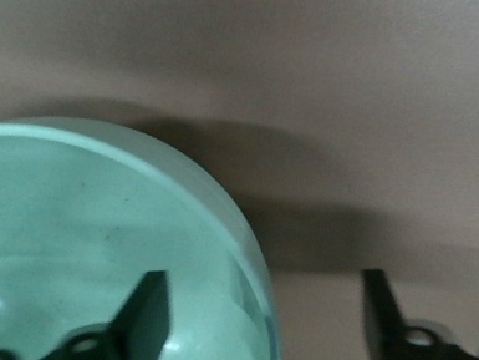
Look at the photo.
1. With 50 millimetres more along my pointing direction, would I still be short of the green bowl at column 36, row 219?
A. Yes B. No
B
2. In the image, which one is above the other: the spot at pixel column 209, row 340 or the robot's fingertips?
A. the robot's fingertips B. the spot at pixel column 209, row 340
A
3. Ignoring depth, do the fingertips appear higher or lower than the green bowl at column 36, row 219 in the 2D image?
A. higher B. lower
B
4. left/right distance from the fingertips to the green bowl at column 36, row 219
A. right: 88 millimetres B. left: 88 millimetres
B
